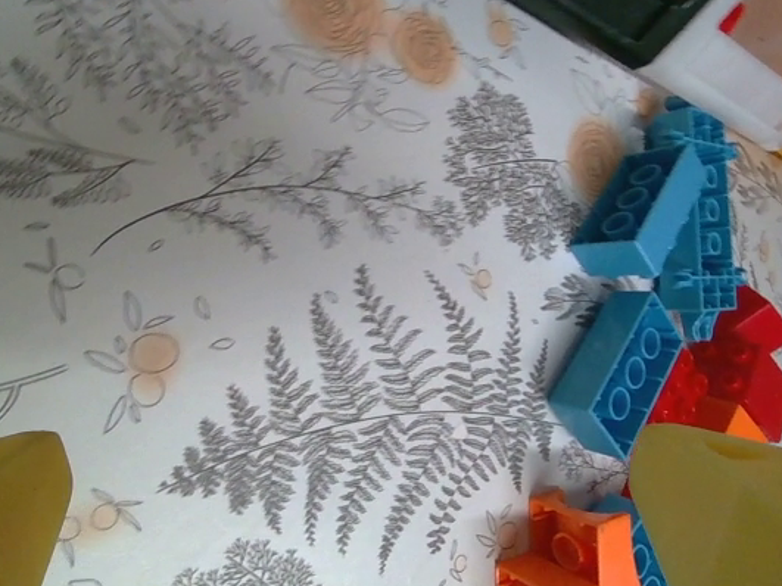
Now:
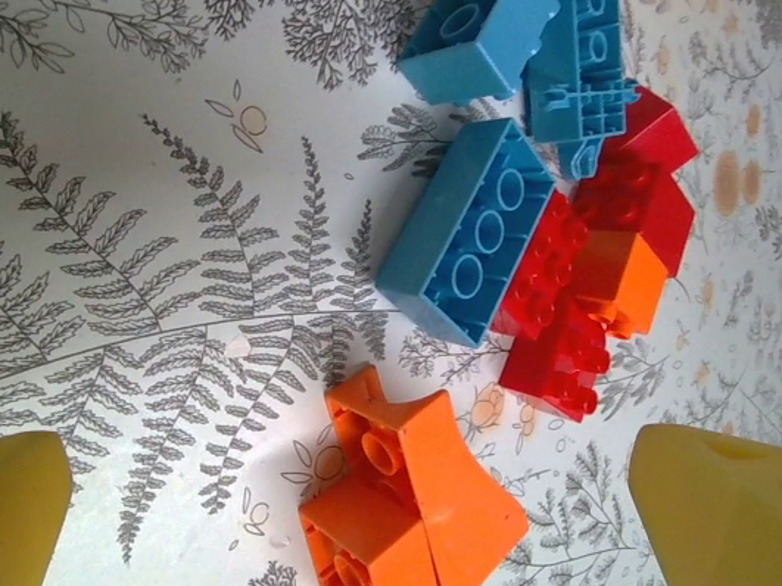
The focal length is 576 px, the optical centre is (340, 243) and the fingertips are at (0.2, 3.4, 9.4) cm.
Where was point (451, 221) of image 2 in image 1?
[609, 361]
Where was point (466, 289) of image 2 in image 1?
[618, 413]
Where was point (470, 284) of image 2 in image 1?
[621, 410]
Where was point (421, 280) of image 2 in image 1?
[589, 401]
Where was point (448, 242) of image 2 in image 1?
[608, 376]
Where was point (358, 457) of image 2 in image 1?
[542, 545]
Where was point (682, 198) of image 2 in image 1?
[781, 374]
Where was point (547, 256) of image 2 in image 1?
[676, 398]
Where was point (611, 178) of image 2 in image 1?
[720, 353]
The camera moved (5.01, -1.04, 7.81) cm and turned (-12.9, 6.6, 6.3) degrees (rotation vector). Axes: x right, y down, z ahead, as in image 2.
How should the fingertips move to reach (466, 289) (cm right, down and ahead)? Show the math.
Match in image 1: (618, 413)
Lens distortion: small
With the camera's turn undone = (618, 413) rotated by (12.9, -6.6, -6.3) degrees = (541, 249)
Parallax in x = 541 - 466 = 75 px
Pixels from centre = 541 - 340 = 201 px
Depth = (focal length * move right - pixels from centre * move ahead) / parallax = (576 * 5.01 - 201 * 7.81) / 75 = (2885.76 - 1569.81) / 75 = 1315.95 / 75 = 17.5 cm
Right of the camera = (x - centre x) * depth / focal length = (466 - 340) * 17.5 / 576 = 3.8 cm
Down from the camera = (y - centre y) * depth / focal length = (289 - 243) * 17.5 / 576 = 1.4 cm
Offset = (right, down, depth) - fingertips = (3.8, 1.4, 17.5) - (0.2, 3.4, 9.4) = (3.6, -2.0, 8.1) cm
Between the fingers? no
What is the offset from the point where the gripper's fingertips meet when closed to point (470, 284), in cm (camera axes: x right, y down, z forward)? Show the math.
Match in image 1: (621, 410)
Lens distortion: small
With the camera's turn undone = (621, 410) rotated by (12.9, -6.6, -6.3) degrees = (544, 246)
Parallax in x = 544 - 470 = 74 px
Pixels from centre = 544 - 340 = 204 px
Depth = (focal length * move right - pixels from centre * move ahead) / parallax = (576 * 5.01 - 204 * 7.81) / 74 = (2885.76 - 1593.24) / 74 = 1292.52 / 74 = 17.5 cm
Right of the camera = (x - centre x) * depth / focal length = (470 - 340) * 17.5 / 576 = 3.9 cm
Down from the camera = (y - centre y) * depth / focal length = (284 - 243) * 17.5 / 576 = 1.2 cm
Offset = (right, down, depth) - fingertips = (3.9, 1.2, 17.5) - (0.2, 3.4, 9.4) = (3.7, -2.2, 8.1) cm
Between the fingers? no
